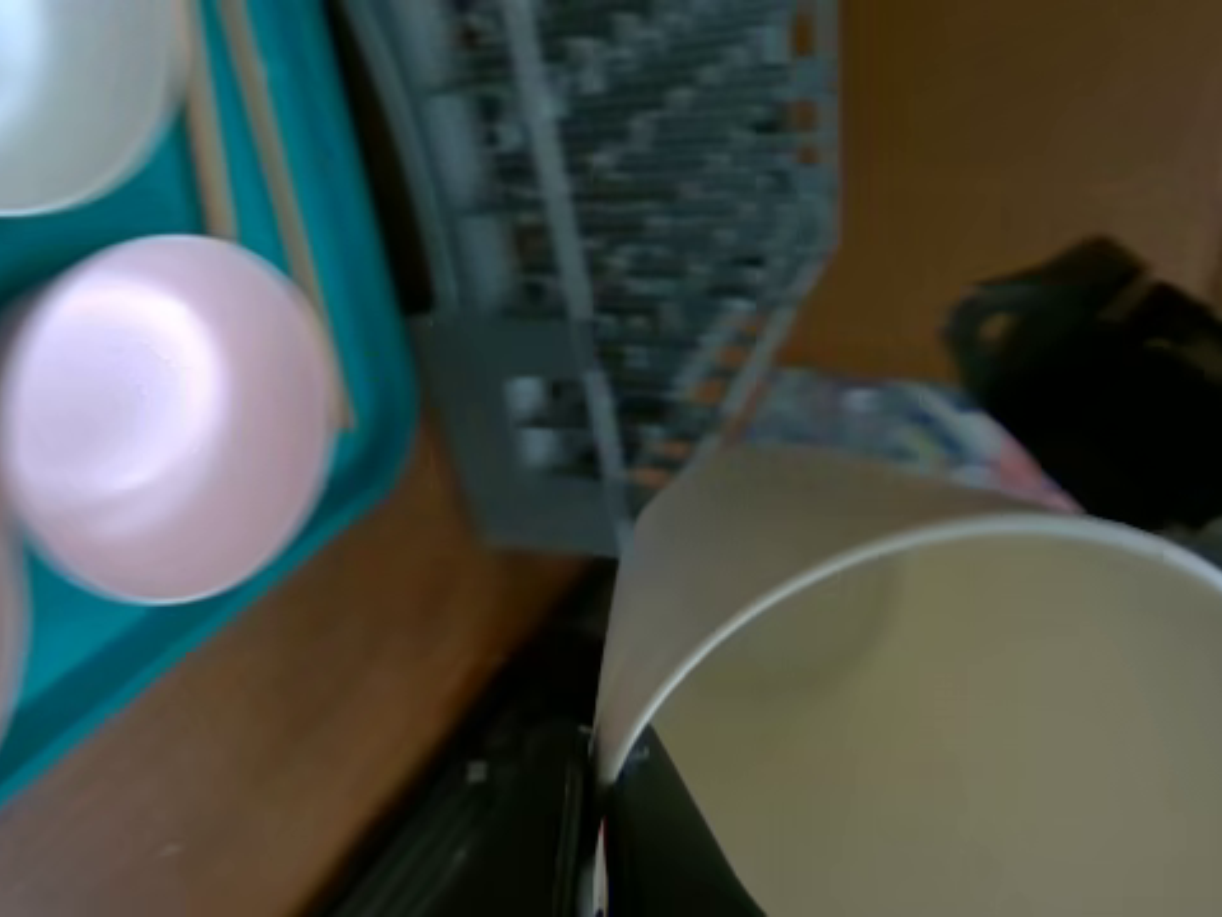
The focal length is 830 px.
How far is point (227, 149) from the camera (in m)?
0.32
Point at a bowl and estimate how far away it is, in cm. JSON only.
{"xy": [154, 419], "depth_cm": 29.6}
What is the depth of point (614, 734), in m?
0.08
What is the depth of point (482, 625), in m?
0.52
